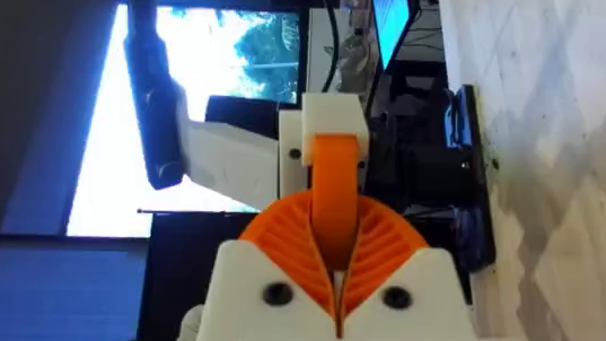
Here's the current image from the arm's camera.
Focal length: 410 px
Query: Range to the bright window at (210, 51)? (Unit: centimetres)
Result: 301.8 cm
